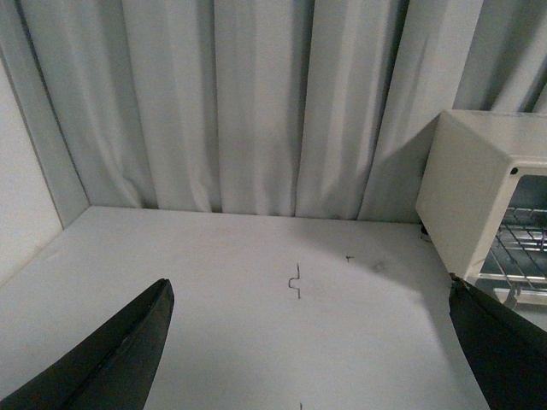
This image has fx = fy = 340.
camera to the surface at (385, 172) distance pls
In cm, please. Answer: 54.0 cm
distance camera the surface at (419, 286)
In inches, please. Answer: 18.9 in
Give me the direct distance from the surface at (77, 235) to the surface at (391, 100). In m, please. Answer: 0.535 m
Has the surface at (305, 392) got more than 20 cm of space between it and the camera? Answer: yes
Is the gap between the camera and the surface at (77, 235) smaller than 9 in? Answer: no
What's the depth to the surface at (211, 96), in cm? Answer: 50.2 cm
